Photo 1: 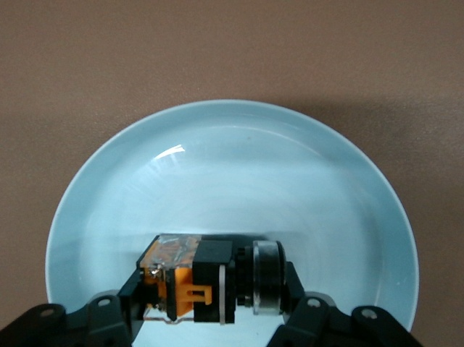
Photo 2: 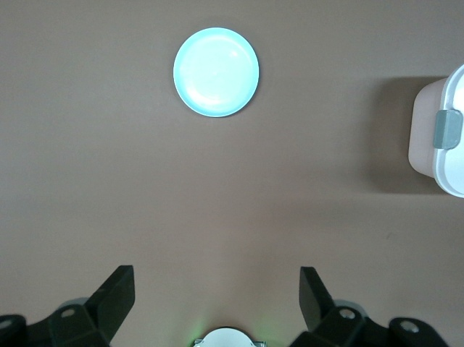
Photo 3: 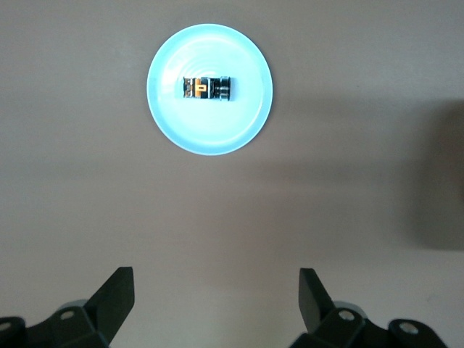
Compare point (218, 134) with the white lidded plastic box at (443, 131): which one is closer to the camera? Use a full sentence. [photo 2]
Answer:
Of point (218, 134) and the white lidded plastic box at (443, 131), nearest the camera position is the white lidded plastic box at (443, 131).
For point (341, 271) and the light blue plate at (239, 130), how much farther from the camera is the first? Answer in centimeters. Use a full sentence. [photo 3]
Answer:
Taking the light blue plate at (239, 130) as the reference, point (341, 271) is farther away by 7.9 cm.
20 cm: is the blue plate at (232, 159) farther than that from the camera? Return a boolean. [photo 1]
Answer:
false
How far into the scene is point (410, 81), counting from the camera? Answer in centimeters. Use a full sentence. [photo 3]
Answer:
From the look of it, point (410, 81) is 41.1 cm from the camera.
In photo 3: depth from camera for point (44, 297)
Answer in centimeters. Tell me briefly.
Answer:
The range from the camera to point (44, 297) is 56.0 cm.
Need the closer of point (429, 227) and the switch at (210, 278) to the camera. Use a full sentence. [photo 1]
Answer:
Checking point (429, 227) against the switch at (210, 278), the one with less depth is the switch at (210, 278).
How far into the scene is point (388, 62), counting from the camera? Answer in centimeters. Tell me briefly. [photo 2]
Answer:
Point (388, 62) sits 59.7 cm from the camera.
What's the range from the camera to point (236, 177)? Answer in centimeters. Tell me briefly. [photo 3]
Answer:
The z-distance from the camera to point (236, 177) is 46.8 cm.
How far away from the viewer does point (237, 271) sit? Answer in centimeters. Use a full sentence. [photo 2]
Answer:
The estimated depth of point (237, 271) from the camera is 70.0 cm.
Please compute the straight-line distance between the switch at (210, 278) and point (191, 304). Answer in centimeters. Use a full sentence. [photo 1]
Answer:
The distance of the switch at (210, 278) from point (191, 304) is about 1.6 cm.
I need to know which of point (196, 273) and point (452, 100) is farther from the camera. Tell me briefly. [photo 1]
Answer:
For point (196, 273) versus point (452, 100), the deeper object is point (452, 100).
